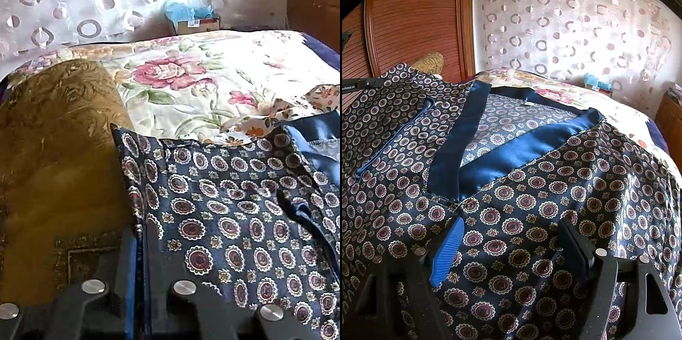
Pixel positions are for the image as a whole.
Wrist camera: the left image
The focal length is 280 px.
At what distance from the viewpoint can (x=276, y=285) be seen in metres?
0.156

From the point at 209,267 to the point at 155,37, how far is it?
1.936m

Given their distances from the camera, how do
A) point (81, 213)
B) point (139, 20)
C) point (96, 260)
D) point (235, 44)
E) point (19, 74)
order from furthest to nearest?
point (139, 20) > point (235, 44) > point (19, 74) > point (81, 213) > point (96, 260)

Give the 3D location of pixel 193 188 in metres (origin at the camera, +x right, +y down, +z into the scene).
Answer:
(0.016, 0.013, 0.199)

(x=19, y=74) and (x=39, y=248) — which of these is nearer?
(x=39, y=248)

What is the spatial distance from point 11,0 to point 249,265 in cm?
196.8

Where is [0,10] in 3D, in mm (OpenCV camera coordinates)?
(-1084, -1061, 1363)

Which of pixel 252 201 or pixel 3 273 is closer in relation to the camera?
pixel 3 273

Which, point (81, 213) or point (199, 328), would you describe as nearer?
point (199, 328)

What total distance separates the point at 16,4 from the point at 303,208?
194.2cm

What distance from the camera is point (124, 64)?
103.3 centimetres

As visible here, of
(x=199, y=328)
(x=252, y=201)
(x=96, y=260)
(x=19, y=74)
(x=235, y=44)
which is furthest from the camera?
(x=235, y=44)

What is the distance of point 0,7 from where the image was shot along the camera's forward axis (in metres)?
1.353

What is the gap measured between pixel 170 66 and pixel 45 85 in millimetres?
858

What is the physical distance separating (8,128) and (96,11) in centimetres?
173.2

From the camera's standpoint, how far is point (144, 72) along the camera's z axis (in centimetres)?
98.0

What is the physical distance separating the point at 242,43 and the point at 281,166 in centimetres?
110.4

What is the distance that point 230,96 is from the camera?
0.846m

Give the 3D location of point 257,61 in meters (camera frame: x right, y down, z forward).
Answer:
(0.358, -0.429, 1.020)

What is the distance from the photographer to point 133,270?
89mm

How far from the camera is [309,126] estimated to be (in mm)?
285

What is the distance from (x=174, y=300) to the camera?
0.075m

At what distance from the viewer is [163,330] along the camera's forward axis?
0.066 meters
